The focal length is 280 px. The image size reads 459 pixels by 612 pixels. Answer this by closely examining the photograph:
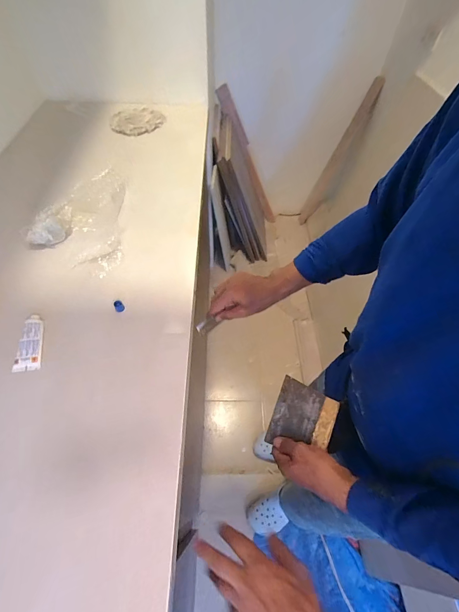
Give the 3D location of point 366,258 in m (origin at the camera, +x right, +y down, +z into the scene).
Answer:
(0.228, -0.078, 0.471)

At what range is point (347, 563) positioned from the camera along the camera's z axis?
1049 millimetres

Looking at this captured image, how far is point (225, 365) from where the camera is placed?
1493 millimetres

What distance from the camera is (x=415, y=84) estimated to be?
1512 millimetres

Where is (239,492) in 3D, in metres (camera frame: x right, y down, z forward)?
(0.040, 0.761, 1.154)

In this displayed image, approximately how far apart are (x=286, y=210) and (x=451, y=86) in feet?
3.915

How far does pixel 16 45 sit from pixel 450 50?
1.501m

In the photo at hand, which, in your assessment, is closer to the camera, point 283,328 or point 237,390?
point 237,390

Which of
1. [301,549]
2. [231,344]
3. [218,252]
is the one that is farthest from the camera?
[218,252]

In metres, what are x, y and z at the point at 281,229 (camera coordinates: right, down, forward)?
(0.405, -0.597, 2.198)

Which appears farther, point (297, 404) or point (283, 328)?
point (283, 328)

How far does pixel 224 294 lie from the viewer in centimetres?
52.9

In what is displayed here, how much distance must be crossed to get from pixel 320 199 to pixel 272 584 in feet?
7.212

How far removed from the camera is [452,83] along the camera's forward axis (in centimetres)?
115.5

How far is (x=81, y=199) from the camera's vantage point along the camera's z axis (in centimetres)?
72.3

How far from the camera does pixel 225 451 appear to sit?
1246mm

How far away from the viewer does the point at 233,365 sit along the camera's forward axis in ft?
4.946

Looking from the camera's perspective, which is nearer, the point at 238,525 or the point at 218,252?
the point at 238,525

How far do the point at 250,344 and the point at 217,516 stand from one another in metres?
0.777

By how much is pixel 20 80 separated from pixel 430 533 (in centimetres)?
139.6

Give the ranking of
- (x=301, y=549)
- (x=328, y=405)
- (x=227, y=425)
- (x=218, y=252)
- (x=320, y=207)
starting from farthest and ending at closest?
1. (x=320, y=207)
2. (x=218, y=252)
3. (x=227, y=425)
4. (x=301, y=549)
5. (x=328, y=405)

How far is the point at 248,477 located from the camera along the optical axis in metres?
1.191

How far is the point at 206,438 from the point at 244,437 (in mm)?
173
